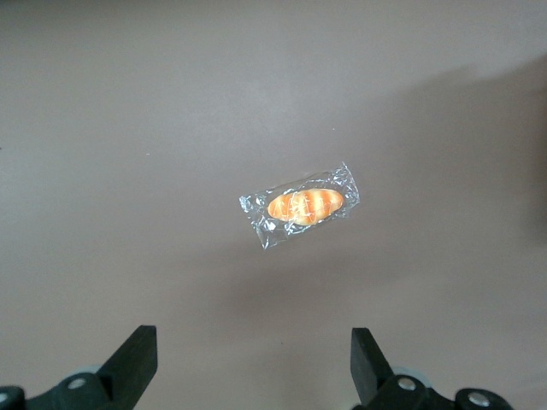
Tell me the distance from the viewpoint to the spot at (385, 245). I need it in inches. Its depth is about 24.7 in.
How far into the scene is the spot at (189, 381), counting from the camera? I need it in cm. Close to 66.6 cm.
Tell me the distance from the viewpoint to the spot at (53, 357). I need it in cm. Roughly 65.4 cm.
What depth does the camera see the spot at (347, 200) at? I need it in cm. The camera is 60.9 cm from the spot at (347, 200).
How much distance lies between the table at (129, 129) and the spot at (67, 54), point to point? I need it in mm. I get 160 mm.
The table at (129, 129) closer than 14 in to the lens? Nope.
